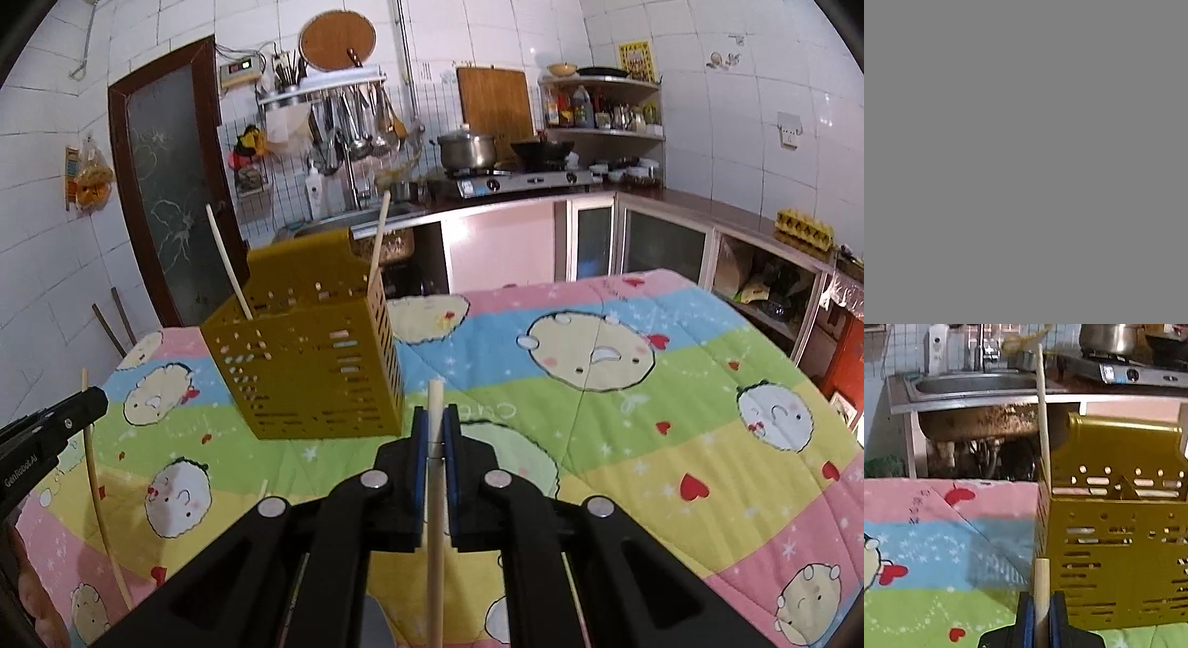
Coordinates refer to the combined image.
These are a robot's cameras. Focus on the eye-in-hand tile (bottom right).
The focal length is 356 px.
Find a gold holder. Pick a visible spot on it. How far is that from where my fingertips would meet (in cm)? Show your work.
Where the fingertips would meet: at (1039, 608), depth ~ 13.1 cm
Gold holder: at (1132, 552), depth ~ 25.5 cm
Ahead = object depth - fingertip depth = 25.5 - 13.1 = 12.4 cm
Right of the fingertips ~ 6.8 cm
Down from the fingertips ~ -0.8 cm
Distance = sqrt(ahead**2 + right**2 + down**2) = sqrt(12.4**2 + 6.8**2 + (-0.8)**2) = 14.2 cm
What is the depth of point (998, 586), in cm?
32.7
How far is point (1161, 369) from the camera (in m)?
1.304
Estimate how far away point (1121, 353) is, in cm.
127.5
